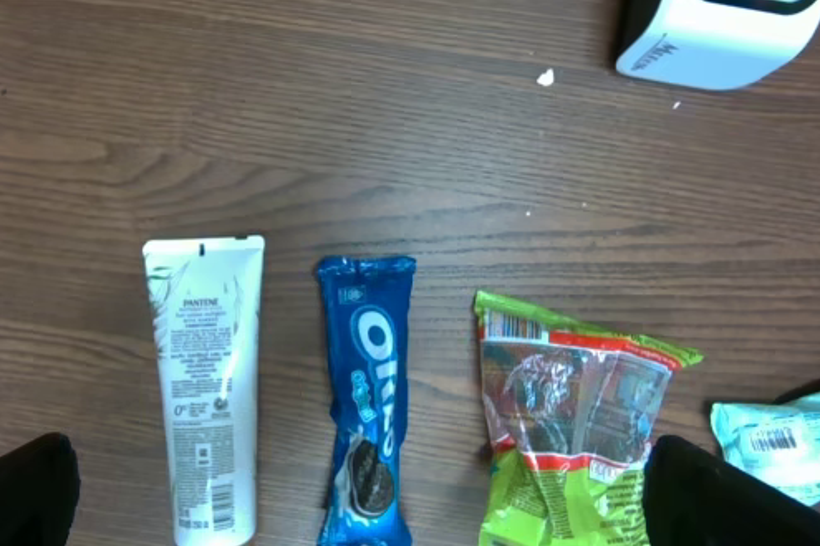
Taken left-right from the claw, the blue Oreo pack is located 0.4 in to the right.
The depth of the tube at pixel column 202, row 272 is 13.4 in.
Measured left/right from the fingertips, the tube at pixel column 202, row 272 sits 3.7 in to the left.
The remaining forward travel before the fingers are even with the blue Oreo pack is 8.8 in.
